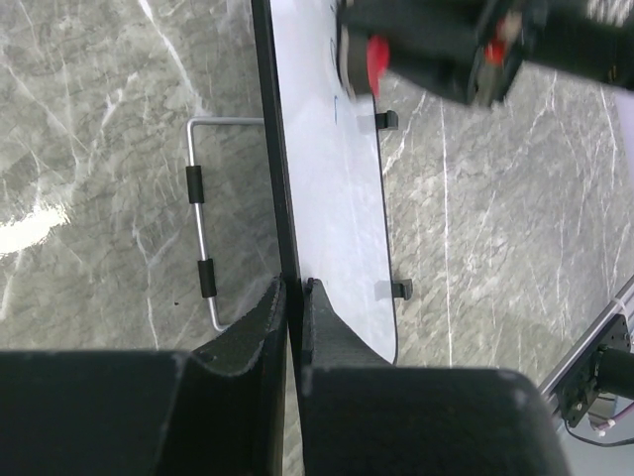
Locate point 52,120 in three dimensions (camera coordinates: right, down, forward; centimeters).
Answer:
(-15.7, -7.2, 22.9)

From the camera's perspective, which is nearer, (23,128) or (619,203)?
(23,128)

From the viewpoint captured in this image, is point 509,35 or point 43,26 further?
point 43,26

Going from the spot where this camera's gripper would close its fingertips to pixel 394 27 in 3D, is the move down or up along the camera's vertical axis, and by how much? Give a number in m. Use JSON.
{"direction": "up", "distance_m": 0.130}

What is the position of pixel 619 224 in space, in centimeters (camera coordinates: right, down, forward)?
(48.4, -2.5, 61.0)

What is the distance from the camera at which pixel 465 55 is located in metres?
0.198

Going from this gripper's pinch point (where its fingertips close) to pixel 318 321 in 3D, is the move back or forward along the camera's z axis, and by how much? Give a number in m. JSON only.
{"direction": "back", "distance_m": 0.051}

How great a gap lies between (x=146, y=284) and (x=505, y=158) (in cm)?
41.1

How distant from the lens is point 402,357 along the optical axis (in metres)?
0.375

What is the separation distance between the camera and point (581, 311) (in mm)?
553

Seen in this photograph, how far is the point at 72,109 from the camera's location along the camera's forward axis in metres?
0.234

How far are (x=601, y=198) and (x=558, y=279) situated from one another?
168 mm

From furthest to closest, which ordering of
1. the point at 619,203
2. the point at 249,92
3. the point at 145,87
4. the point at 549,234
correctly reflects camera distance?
the point at 619,203, the point at 549,234, the point at 249,92, the point at 145,87

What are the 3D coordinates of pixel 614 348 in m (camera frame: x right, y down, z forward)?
(0.454, 0.164, 0.581)

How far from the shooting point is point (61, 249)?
0.232 meters

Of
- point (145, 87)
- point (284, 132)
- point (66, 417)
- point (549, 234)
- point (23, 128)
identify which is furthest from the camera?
point (549, 234)

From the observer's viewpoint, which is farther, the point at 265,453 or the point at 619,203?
the point at 619,203

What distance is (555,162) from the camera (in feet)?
1.675

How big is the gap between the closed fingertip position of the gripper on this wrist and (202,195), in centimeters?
15.1

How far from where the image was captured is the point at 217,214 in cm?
28.0

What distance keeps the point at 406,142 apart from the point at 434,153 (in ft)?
0.127

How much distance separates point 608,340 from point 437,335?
36.7 cm

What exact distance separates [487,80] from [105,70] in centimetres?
23.0

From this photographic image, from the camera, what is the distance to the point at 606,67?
19.2 centimetres

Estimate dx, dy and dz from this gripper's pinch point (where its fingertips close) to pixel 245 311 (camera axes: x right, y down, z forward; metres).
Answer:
(-0.047, 0.036, 0.142)

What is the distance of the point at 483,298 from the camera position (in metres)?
0.438

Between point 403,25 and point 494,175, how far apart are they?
294mm
